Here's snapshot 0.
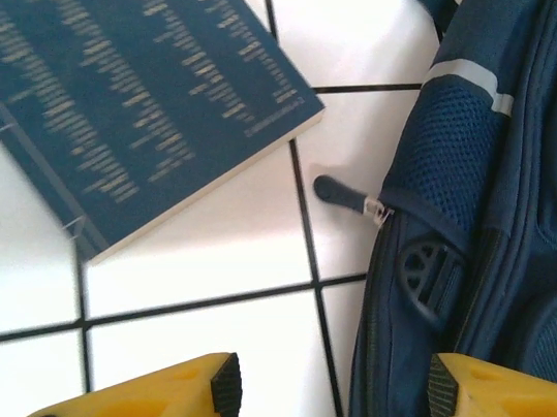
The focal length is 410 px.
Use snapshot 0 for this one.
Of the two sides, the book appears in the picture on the left.
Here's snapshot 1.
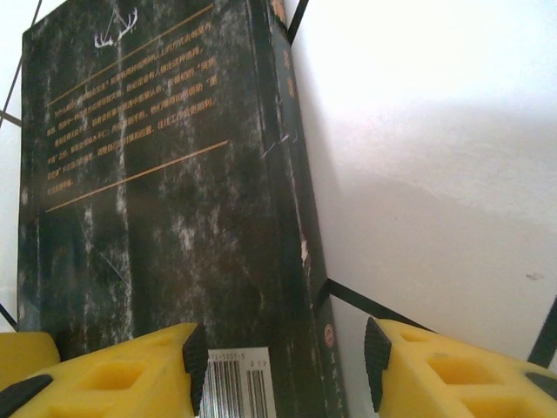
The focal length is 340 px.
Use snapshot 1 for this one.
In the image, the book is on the left.
